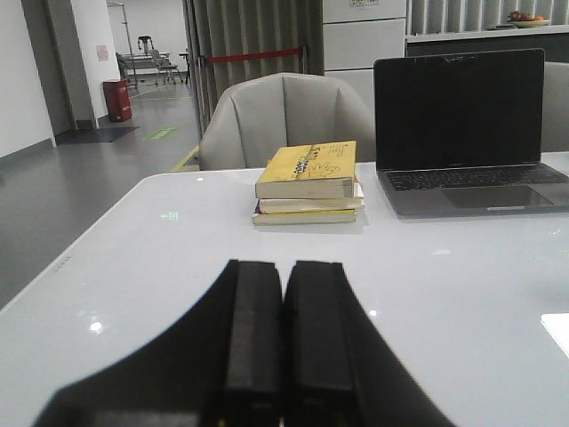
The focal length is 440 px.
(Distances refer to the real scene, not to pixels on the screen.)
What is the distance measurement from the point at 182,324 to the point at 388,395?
39 mm

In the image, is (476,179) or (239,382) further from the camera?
(476,179)

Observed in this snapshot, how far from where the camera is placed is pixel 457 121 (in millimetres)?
794

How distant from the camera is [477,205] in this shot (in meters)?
0.643

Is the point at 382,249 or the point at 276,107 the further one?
the point at 276,107

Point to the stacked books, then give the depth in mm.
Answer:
[310,181], 623 mm

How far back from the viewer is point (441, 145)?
80.4 cm

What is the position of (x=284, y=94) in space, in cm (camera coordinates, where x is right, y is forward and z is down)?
(0.0, 117.2, -27.0)

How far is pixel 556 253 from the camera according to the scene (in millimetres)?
518

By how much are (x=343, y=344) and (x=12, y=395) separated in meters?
0.390

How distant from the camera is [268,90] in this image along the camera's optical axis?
1.145 meters

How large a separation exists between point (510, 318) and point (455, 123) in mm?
467

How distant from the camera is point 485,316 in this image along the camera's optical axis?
41.6 centimetres

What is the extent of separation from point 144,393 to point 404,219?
603 millimetres

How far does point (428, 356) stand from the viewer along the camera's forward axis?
0.370 m

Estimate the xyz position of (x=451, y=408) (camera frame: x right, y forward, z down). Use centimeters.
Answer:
(12.0, 31.9, 15.4)

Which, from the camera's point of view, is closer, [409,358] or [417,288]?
[409,358]

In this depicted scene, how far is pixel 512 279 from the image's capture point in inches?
18.56
